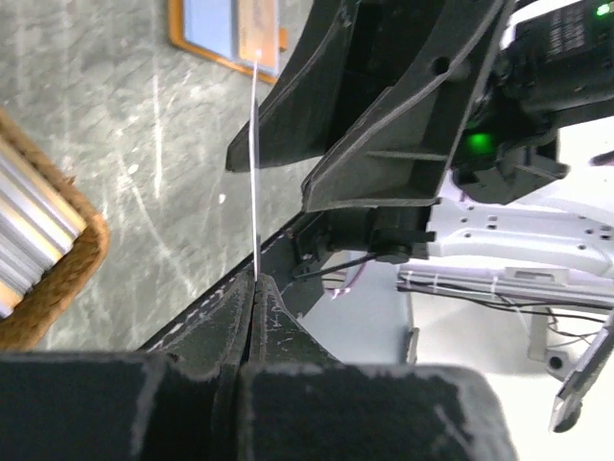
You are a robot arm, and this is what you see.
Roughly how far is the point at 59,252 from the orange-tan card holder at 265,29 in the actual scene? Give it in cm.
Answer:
I'd say 33.2 cm.
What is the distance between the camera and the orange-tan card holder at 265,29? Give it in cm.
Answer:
It's 44.2 cm away.
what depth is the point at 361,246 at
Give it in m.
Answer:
Approximately 0.563 m.
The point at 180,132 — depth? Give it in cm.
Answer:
It's 35.7 cm away.
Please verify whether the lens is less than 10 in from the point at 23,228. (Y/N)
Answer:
Y
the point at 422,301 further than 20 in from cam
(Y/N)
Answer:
Y
